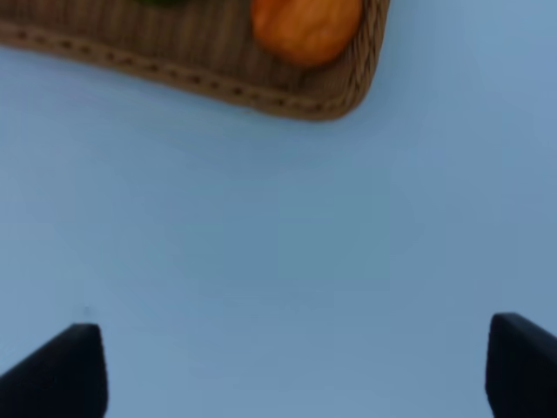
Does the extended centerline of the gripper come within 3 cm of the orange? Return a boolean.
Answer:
false
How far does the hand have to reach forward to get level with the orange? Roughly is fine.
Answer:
about 25 cm
